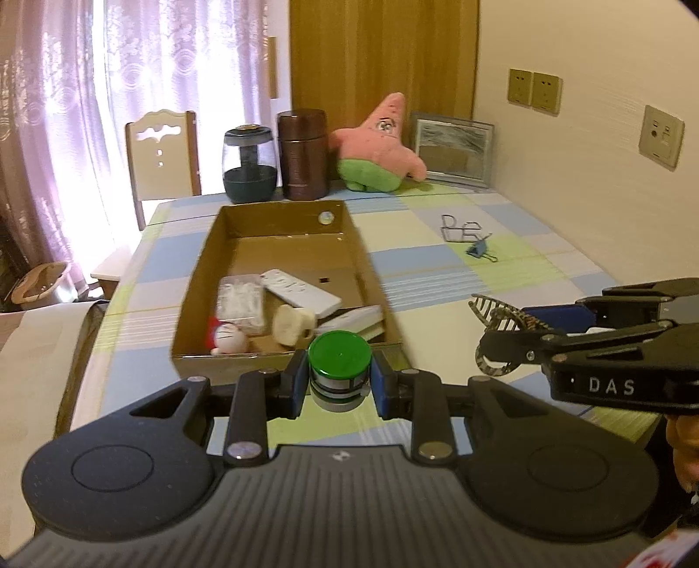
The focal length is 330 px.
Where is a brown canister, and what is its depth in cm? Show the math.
Location: (303, 152)
Edges: (279, 156), (328, 153)
Size in the image = sqrt((328 - 279)^2 + (156 - 153)^2) = 49 px
True size ≈ 10.6 cm
Depth = focal length * true size / size in the image = 330 * 10.6 / 49 = 71.4 cm
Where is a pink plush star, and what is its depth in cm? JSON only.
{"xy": [380, 144], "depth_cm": 66.3}
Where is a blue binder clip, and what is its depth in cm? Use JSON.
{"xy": [479, 251], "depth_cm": 51.7}
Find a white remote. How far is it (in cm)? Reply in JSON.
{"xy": [302, 290], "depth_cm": 40.1}
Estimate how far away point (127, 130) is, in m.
1.093
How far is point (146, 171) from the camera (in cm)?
118.8
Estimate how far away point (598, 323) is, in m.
0.159
